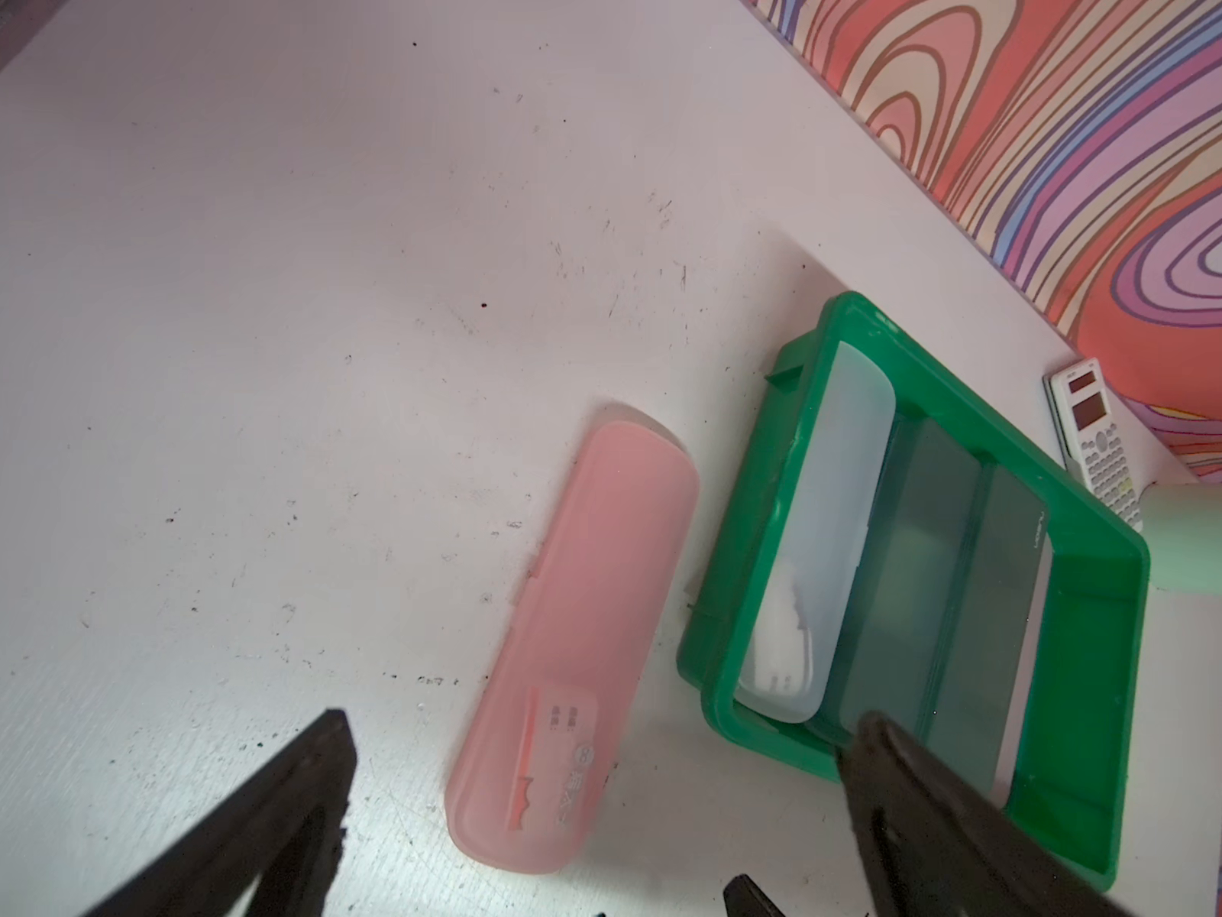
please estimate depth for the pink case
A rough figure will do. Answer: 269mm
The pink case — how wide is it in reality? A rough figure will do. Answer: 80mm
